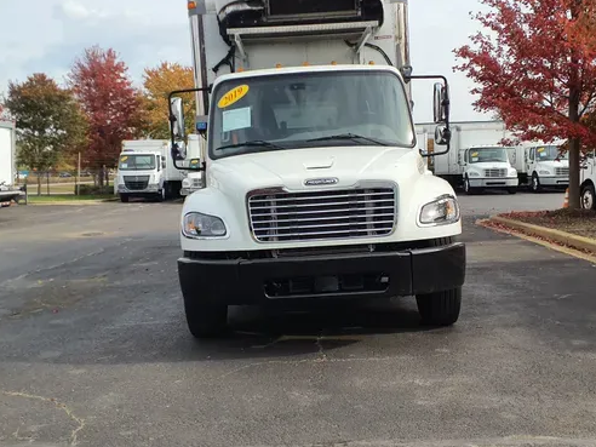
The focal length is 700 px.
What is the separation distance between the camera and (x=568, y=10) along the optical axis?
13418mm

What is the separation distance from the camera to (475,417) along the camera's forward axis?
3951 mm

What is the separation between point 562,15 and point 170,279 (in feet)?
29.2

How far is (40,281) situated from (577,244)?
8.09 m

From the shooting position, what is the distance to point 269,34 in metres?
7.77

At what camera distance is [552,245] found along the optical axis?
11587mm

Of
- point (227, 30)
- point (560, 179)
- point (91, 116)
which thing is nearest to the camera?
point (227, 30)

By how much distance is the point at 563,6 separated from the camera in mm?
13040

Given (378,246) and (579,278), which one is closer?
(378,246)

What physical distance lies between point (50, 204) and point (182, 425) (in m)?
30.0

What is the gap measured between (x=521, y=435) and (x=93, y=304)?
5363 millimetres

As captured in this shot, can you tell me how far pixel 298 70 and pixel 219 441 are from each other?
3.91 meters

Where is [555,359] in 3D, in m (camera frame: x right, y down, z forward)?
(1.85, 0.97, 5.02)

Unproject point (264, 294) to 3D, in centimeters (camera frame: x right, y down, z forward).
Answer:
(-25, 53, 525)

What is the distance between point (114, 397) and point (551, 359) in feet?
9.98

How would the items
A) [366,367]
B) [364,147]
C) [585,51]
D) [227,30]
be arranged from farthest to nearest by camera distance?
[585,51], [227,30], [364,147], [366,367]

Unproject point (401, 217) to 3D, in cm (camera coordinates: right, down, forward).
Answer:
(79, -5, 531)

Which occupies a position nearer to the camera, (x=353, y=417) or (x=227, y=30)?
(x=353, y=417)

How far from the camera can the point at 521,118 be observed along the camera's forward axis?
13.9 meters

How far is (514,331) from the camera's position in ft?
19.2

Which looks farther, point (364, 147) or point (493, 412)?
point (364, 147)

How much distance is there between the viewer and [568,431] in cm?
370

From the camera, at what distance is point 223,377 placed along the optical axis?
192 inches
